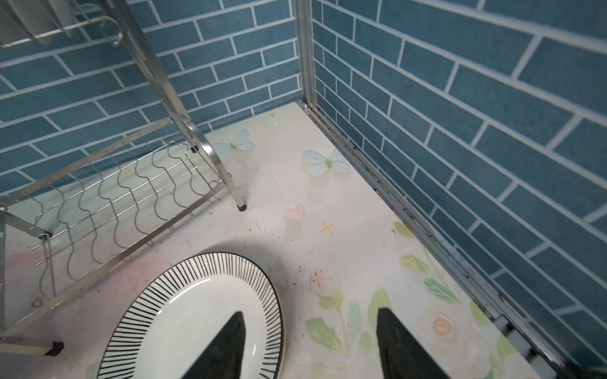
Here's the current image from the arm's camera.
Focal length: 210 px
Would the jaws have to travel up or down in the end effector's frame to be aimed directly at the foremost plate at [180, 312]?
Shift down.
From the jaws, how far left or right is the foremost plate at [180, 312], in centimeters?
About 18.1 centimeters left, I think.
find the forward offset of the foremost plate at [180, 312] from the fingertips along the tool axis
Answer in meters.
0.137 meters or so.
